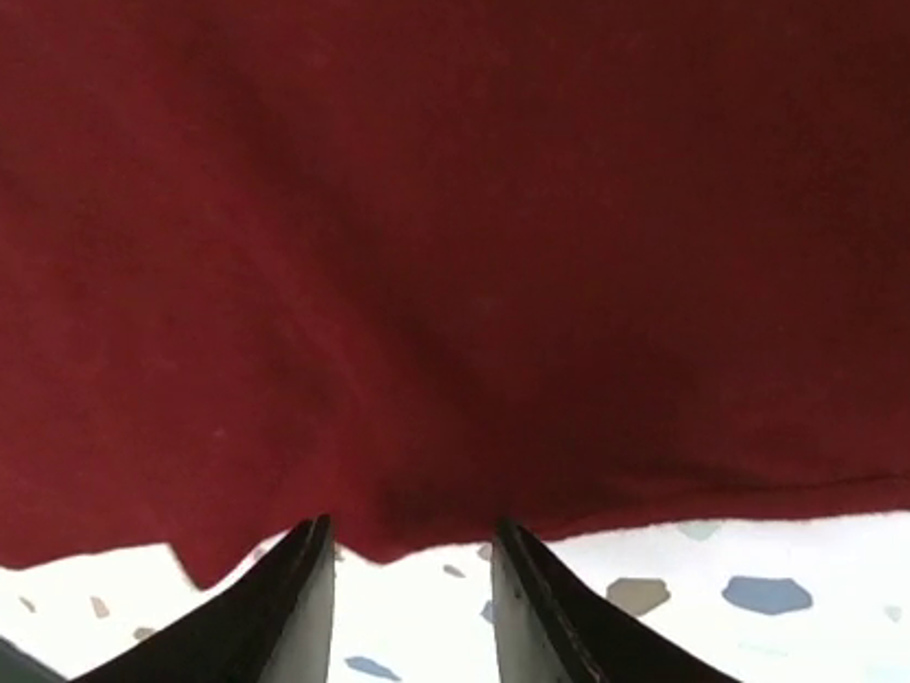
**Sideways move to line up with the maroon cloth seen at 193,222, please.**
36 mm left

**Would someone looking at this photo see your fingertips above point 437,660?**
yes

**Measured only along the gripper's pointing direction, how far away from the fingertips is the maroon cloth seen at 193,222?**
roughly 35 mm

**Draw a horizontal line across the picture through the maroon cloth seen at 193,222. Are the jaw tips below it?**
yes

